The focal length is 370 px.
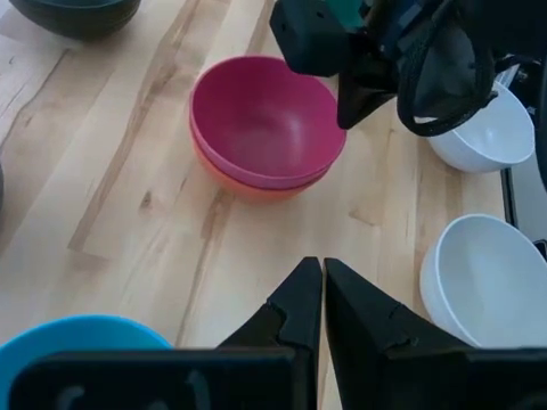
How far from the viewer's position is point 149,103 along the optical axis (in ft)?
1.397

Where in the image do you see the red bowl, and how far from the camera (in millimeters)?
(263, 185), 328 millimeters

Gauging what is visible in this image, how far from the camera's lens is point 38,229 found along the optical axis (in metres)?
0.340

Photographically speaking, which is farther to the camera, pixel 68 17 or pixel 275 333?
pixel 68 17

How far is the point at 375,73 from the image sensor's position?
0.906 feet

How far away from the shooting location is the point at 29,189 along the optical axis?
0.353 m

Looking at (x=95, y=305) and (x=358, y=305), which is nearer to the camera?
(x=358, y=305)

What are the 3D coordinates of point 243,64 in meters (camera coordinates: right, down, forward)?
(-0.030, -0.141, 0.371)

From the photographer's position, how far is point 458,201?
48.7 centimetres

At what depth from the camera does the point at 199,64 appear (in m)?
0.469

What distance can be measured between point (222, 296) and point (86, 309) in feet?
0.388

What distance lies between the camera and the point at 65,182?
0.364 meters

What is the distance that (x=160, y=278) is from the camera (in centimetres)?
34.9

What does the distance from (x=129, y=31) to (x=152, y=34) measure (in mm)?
27

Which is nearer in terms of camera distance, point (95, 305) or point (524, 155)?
point (95, 305)

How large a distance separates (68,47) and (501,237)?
54.1 centimetres

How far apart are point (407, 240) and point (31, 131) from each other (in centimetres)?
42.4

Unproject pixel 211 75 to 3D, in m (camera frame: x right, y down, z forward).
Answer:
(-0.059, -0.123, 0.355)
